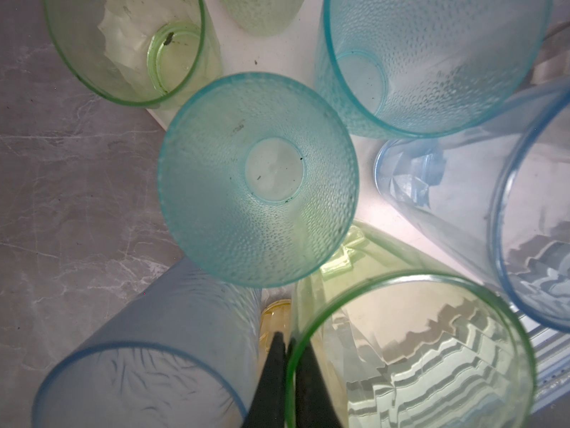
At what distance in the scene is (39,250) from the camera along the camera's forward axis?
0.23 metres

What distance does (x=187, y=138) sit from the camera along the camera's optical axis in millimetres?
91

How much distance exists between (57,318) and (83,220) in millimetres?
103

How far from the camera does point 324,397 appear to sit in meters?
0.06

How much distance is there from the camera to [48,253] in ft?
0.75

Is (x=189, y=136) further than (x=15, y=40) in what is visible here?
No

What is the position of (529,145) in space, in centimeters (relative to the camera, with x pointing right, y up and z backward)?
(7.0, 1.8, -6.6)

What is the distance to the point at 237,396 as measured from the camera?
0.296ft

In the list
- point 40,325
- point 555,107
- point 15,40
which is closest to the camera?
point 555,107

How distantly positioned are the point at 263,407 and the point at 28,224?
280 millimetres

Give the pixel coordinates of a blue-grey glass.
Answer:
[150, 352]

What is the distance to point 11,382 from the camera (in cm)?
26.4

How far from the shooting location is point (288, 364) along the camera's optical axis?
0.08m

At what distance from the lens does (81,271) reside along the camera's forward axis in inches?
9.19

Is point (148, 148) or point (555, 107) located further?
point (148, 148)

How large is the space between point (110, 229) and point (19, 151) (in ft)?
0.30

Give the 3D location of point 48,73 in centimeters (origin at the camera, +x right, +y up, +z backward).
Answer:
(-18.7, 10.5, -19.4)

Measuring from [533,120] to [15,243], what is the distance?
36.0cm
